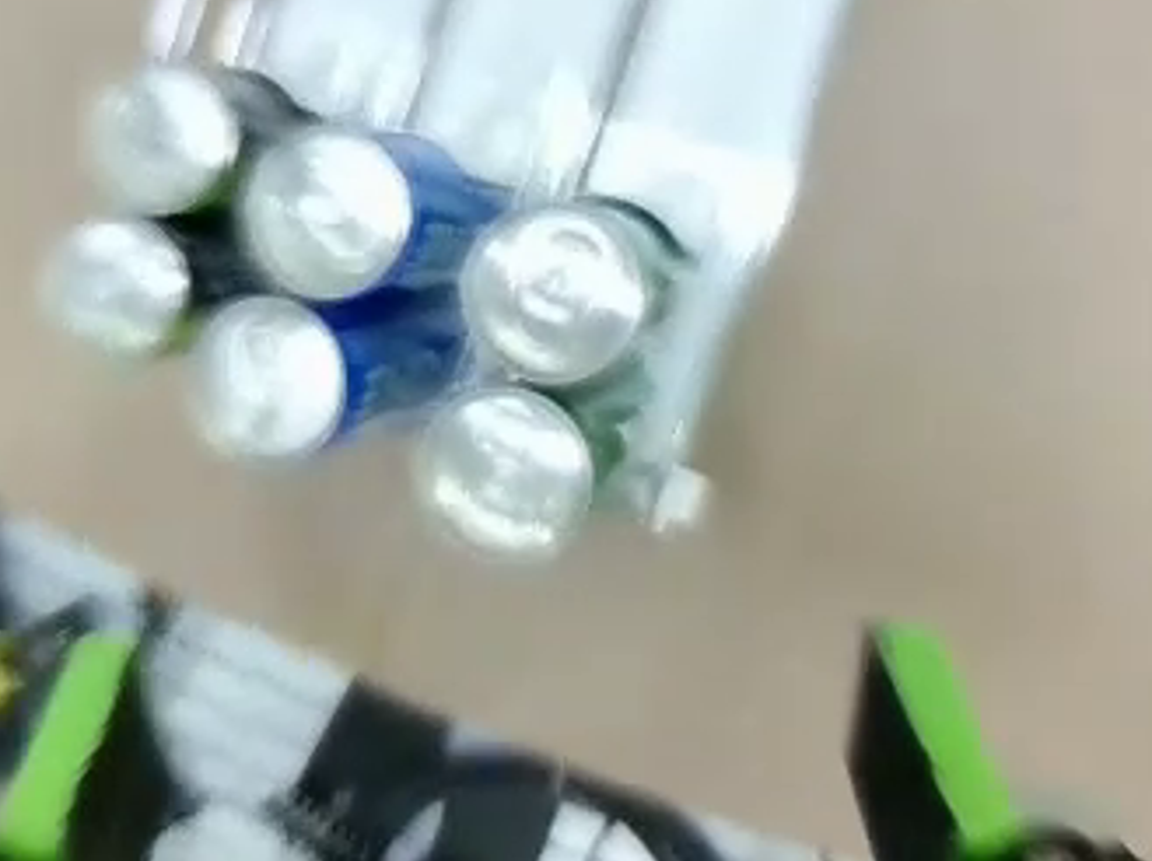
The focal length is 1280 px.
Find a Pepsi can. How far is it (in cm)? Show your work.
Position in the image: (288, 379)
Opposite edges: (327, 313), (327, 446)
Size in the image = 446 - 313 = 133 px
Actual size ≈ 3.9 cm
Depth = focal length × actual size / size in the image = 1280 × 3.9 / 133 = 37.5 cm
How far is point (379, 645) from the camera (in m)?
0.516
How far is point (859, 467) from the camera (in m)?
0.468
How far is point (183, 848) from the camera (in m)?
0.703
